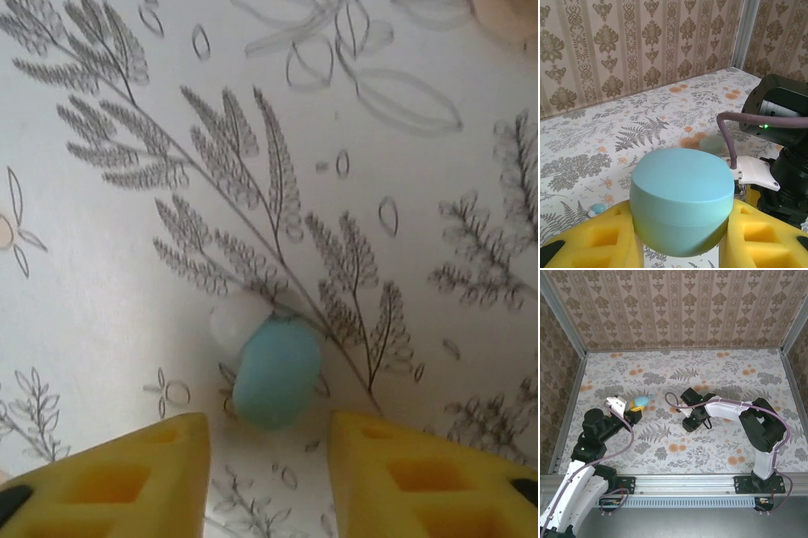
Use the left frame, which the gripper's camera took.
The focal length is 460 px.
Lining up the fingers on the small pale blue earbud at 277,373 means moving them 0.1 cm to the right and 1.7 cm up.
